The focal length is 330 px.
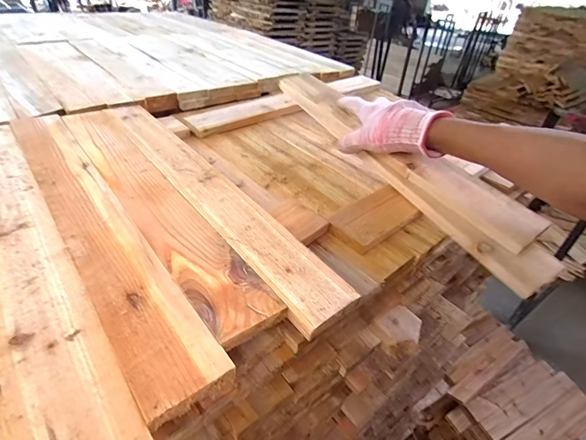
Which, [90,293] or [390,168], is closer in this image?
[90,293]

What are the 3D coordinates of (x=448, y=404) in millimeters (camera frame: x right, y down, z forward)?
(540, 643, 1184)

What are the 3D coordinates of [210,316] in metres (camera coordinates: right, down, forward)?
(-0.065, 0.075, 0.259)

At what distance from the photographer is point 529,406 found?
1.21m

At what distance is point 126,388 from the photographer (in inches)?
8.25

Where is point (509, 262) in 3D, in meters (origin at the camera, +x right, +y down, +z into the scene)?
(0.229, 0.045, 0.364)

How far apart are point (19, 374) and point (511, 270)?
1.416 feet

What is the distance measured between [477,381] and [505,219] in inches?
44.69

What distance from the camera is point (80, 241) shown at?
304 millimetres

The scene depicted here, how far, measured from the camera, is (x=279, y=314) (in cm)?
27.4

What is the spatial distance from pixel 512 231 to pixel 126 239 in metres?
0.40

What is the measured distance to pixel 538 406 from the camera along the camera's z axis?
1214 millimetres

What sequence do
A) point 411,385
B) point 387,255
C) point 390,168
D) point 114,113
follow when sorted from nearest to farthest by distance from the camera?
point 387,255, point 390,168, point 114,113, point 411,385

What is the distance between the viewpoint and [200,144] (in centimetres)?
54.5

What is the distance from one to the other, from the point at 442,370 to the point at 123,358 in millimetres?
819

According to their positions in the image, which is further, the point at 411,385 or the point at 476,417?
the point at 476,417

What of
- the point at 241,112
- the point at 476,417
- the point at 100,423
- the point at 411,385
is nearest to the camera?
the point at 100,423

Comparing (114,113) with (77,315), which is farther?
(114,113)

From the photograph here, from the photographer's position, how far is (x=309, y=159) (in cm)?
54.3

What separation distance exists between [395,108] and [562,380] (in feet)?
4.76

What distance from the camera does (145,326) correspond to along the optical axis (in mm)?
245

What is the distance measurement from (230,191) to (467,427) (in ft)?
4.10

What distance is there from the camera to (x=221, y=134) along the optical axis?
0.58 meters
